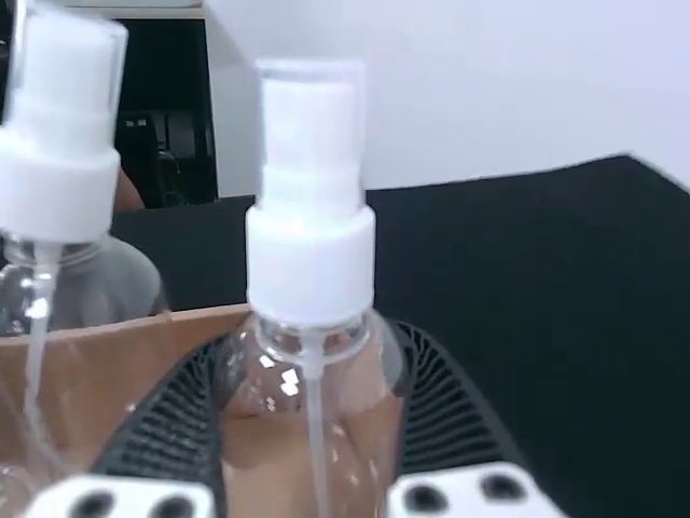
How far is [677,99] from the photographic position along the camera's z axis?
449 mm

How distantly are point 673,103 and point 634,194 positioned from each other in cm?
18.3

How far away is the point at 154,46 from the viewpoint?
1.43m

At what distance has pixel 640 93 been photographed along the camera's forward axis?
481 millimetres

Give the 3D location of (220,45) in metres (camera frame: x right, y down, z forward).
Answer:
(-0.338, -0.591, 1.402)

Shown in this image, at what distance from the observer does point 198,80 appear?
4.999 feet

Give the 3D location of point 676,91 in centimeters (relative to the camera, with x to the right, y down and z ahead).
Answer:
(30.9, -14.8, 44.8)

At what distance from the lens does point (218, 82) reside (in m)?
1.48

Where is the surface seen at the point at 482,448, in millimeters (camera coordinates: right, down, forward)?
(25, 34, 85)

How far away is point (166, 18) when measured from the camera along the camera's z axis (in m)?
1.41

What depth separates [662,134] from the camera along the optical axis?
1.523 ft

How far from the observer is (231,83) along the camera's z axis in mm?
1438

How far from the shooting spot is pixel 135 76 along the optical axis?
1.45 m
